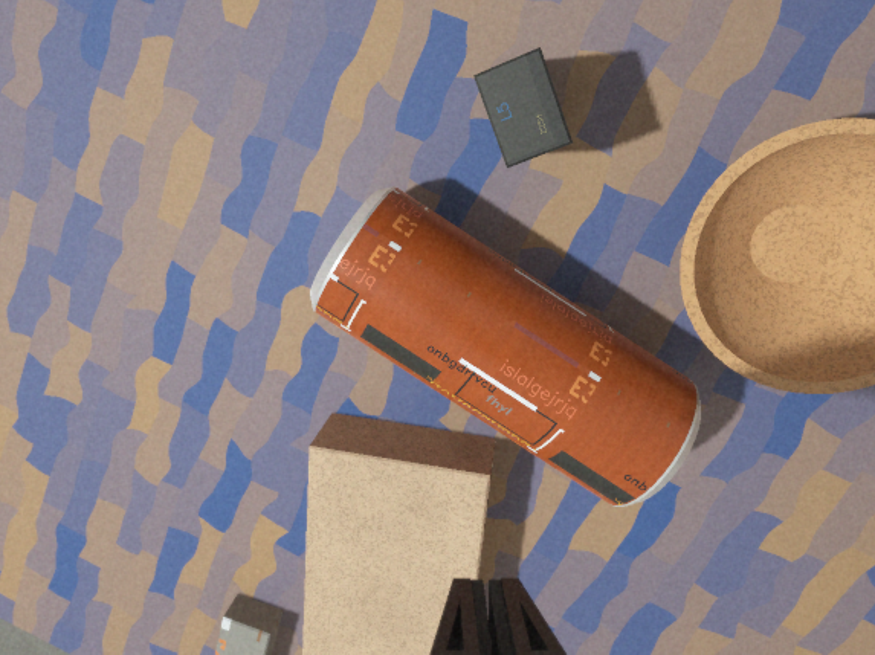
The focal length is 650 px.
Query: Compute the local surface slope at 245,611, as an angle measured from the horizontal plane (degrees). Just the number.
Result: 90
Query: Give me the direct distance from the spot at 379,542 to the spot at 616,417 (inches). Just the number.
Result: 4.5
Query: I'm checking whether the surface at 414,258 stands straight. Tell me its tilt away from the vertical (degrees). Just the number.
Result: 54
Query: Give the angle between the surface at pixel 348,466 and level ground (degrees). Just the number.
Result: 0
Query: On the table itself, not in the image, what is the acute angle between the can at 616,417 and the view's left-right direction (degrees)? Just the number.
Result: 32
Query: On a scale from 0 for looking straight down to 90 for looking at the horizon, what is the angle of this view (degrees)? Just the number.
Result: 21
